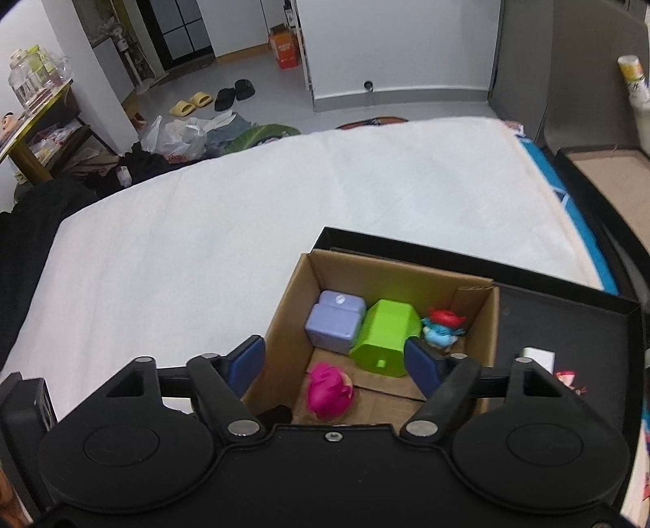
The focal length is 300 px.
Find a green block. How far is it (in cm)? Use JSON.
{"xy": [386, 334], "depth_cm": 22.9}
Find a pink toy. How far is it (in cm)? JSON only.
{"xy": [328, 390], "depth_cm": 21.1}
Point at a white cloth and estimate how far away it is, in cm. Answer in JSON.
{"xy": [203, 251], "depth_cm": 37.1}
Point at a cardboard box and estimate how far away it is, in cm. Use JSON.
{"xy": [480, 324], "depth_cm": 20.5}
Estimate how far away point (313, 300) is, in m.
0.259
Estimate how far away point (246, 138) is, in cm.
123.1
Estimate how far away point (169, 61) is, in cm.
213.9
